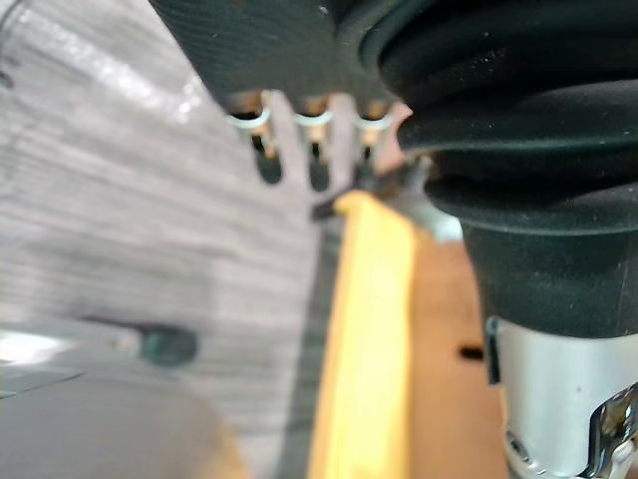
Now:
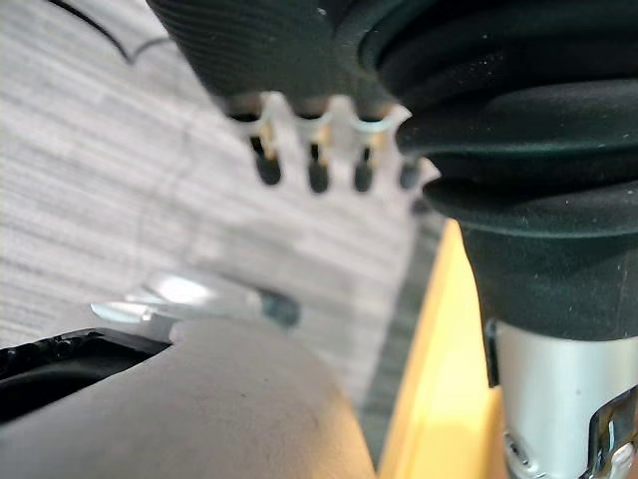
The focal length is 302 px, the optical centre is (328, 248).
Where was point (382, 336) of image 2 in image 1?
[295, 351]
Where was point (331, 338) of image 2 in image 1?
[240, 364]
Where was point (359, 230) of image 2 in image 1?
[258, 243]
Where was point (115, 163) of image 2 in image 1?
out of view
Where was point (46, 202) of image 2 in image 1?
out of view
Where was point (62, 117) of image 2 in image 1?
out of view
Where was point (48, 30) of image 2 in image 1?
out of view
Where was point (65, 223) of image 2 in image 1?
out of view
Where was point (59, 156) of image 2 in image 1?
out of view
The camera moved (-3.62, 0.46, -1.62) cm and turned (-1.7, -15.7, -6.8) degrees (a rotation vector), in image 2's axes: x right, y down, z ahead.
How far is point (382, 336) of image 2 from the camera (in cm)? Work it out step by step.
In image 1: (295, 351)
Lens distortion: small
Corrected for the turn = (295, 351) rotated by (1.7, 15.7, 6.8) degrees = (367, 342)
Parallax in x = 367 - 382 = -15 px
Pixels from centre = 367 - 328 = 39 px
Depth = (focal length * move right - pixels from centre * move ahead) / parallax = (302 * (-3.62) - 39 * (-1.62)) / (-15) = (-1093.24 - (-63.18)) / (-15) = -1030.06 / (-15) = 68.7 cm
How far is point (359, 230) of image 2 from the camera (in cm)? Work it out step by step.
In image 1: (258, 243)
Lens distortion: small
Corrected for the turn = (258, 243) rotated by (1.7, 15.7, 6.8) degrees = (343, 231)
Parallax in x = 343 - 359 = -16 px
Pixels from centre = 343 - 328 = 15 px
Depth = (focal length * move right - pixels from centre * move ahead) / parallax = (302 * (-3.62) - 15 * (-1.62)) / (-16) = (-1093.24 - (-24.3)) / (-16) = -1068.94 / (-16) = 66.8 cm
